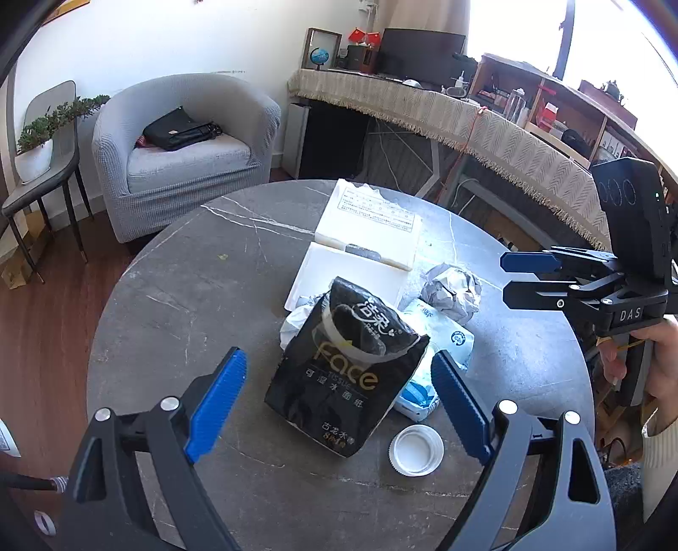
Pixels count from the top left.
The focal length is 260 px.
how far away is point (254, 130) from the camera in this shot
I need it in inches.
33 inches
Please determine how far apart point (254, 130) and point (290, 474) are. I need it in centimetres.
102 centimetres
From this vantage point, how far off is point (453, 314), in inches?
7 inches
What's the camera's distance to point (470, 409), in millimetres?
72 millimetres
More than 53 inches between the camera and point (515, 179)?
no
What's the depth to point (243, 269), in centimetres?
20 centimetres
